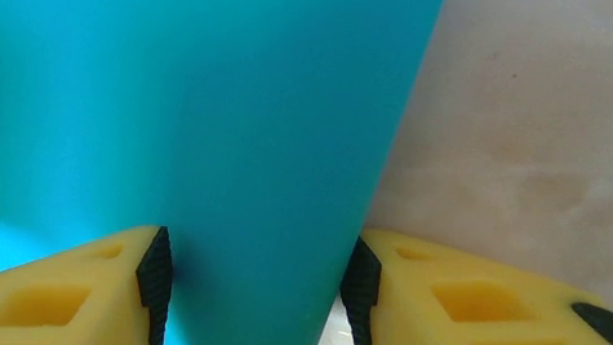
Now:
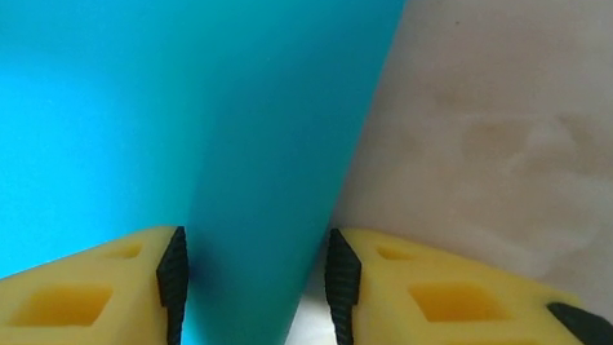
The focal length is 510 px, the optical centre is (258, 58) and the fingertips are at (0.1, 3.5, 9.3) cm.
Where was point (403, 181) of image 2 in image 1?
[456, 230]
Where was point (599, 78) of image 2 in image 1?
out of view
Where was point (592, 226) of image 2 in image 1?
out of view
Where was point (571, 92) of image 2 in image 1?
out of view
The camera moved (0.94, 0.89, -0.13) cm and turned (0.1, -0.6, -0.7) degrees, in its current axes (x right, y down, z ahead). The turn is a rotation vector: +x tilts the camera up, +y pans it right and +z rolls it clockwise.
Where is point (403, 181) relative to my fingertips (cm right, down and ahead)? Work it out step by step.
In image 1: (456, 230)
Lens distortion: small
Corrected for the turn = (456, 230) rotated by (-0.1, 0.6, 0.7) degrees = (460, 234)
Parallax in x = 460 - 403 = 57 px
Pixels from centre = 460 - 258 = 202 px
Depth = (focal length * move right - pixels from centre * move ahead) / parallax = (510 * 0.94 - 202 * (-0.13)) / 57 = (479.4 - (-26.26)) / 57 = 505.66 / 57 = 8.9 cm
Right of the camera = (x - centre x) * depth / focal length = (403 - 258) * 8.9 / 510 = 2.5 cm
Down from the camera = (y - centre y) * depth / focal length = (181 - 58) * 8.9 / 510 = 2.1 cm
From the fingertips = (right, down, depth) - fingertips = (2.5, 2.1, 8.9) - (0.1, 3.5, 9.3) = (2.4, -1.4, -0.4) cm
Would closing now pinch that exact spot? maybe
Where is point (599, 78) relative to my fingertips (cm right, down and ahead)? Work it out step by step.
In image 1: out of view, so can't triangulate
Estimated depth ~ 7.4 cm
Right of the camera = (x - centre x) * depth / focal length = (599 - 258) * 7.4 / 510 = 4.9 cm
Down from the camera = (y - centre y) * depth / focal length = (78 - 58) * 7.4 / 510 = 0.3 cm
From the fingertips = (right, down, depth) - fingertips = (4.9, 0.3, 7.4) - (0.1, 3.5, 9.3) = (4.8, -3.2, -1.9) cm
Would closing now pinch that exact spot? no
